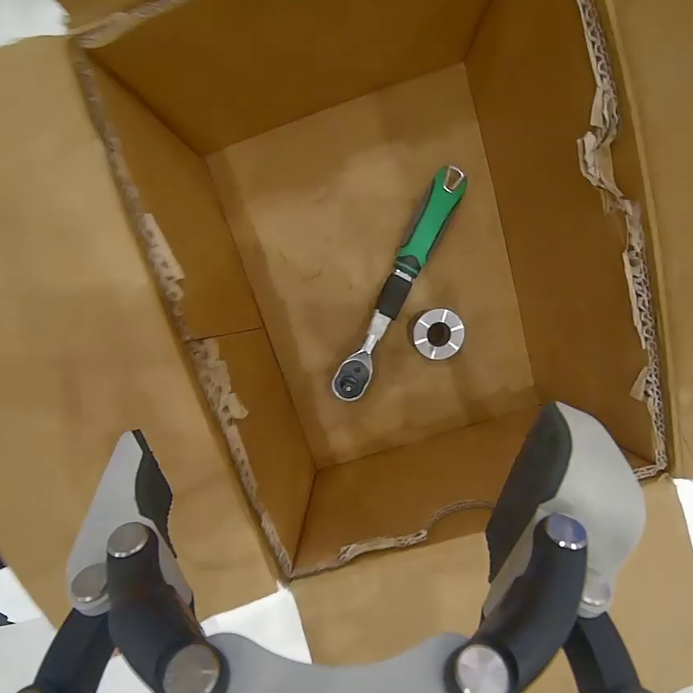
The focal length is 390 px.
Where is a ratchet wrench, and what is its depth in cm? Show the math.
Pixel: (402, 275)
Opposite edges: (341, 400), (457, 168)
Size in pixels = √((457 − 341)² + (400 − 168)²) = 259 px
True size ≈ 20.8 cm
Distance = focal length × true size / size in pixels = 390 × 20.8 / 259 = 31.3 cm
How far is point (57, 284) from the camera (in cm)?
17.4
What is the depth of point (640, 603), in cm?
20.7
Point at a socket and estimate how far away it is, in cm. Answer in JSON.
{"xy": [439, 334], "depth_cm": 31.0}
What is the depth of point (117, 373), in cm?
18.5
